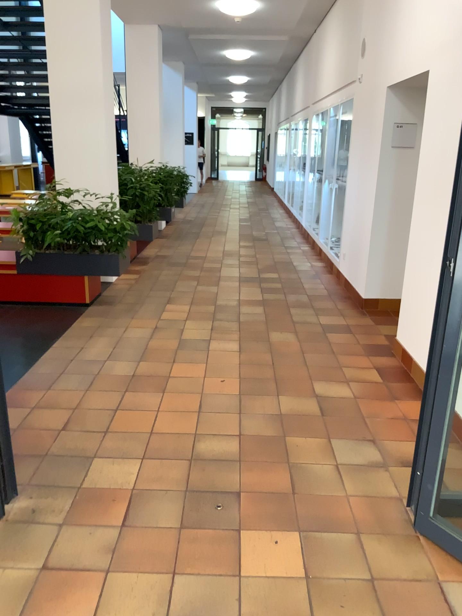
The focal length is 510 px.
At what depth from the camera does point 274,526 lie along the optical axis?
221cm

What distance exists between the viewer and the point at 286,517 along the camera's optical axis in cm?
228

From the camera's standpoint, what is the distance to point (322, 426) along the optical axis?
9.94 feet

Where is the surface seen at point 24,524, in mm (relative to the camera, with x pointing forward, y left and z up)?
(2199, 880, -954)

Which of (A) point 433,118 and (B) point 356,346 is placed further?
(B) point 356,346

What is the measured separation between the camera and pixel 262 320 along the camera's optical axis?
4.87 meters

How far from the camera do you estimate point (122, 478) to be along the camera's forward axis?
8.24ft

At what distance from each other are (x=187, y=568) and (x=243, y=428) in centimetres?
107

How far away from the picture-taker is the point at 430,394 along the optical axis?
7.00ft

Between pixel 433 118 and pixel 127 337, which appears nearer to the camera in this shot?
pixel 433 118

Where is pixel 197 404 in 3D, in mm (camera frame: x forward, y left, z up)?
(3271, 208, -655)

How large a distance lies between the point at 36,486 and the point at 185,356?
173 cm

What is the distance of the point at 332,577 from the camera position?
77.3 inches

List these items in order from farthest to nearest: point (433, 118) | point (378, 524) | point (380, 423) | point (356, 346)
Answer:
1. point (356, 346)
2. point (433, 118)
3. point (380, 423)
4. point (378, 524)

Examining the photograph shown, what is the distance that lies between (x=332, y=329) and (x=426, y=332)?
120 cm

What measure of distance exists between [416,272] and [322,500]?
1967 millimetres

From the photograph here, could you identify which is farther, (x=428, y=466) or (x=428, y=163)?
(x=428, y=163)

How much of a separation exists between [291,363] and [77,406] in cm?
160

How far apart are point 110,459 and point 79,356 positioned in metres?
1.46

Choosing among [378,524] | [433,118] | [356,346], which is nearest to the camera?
[378,524]

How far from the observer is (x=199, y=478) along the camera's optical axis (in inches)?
99.5

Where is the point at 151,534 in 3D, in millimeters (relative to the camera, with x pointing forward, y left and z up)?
(2158, 329, -977)

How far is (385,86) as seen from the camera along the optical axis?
447 centimetres
